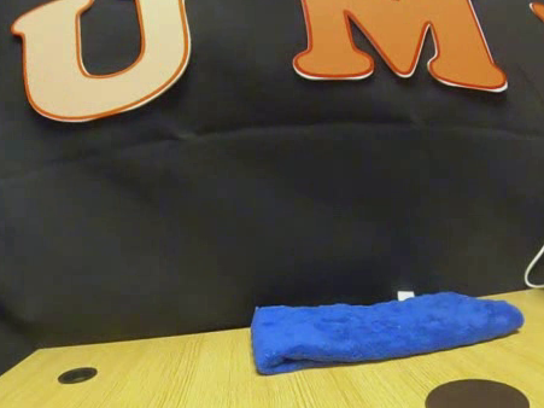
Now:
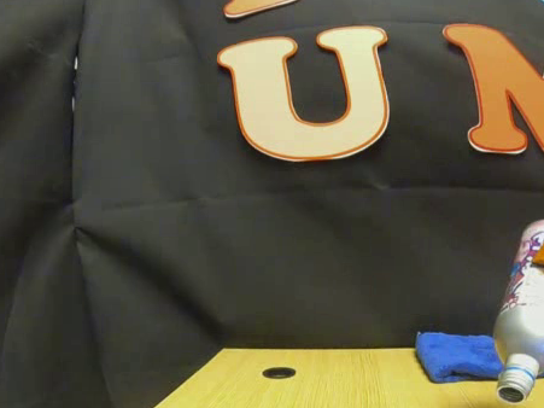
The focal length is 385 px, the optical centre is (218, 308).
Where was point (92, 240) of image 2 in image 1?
out of view
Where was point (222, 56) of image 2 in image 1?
[17, 23]
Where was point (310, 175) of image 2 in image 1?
[104, 135]
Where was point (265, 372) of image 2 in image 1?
[63, 376]
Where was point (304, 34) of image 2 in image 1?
out of view
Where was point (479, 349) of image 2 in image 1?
[328, 323]
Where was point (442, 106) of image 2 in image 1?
[259, 35]
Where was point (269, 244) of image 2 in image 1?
[60, 223]
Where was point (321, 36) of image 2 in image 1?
out of view
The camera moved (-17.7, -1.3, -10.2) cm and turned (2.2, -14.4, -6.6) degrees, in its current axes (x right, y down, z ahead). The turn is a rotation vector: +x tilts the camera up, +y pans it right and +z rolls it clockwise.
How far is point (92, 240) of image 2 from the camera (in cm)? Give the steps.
Same point in image 1: out of view, so can't triangulate
Depth by eye ≈ 71.4 cm
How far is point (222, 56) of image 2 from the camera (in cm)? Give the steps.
Same point in image 1: (17, 23)
Lens distortion: too large to triangulate
Depth by eye ≈ 61.4 cm
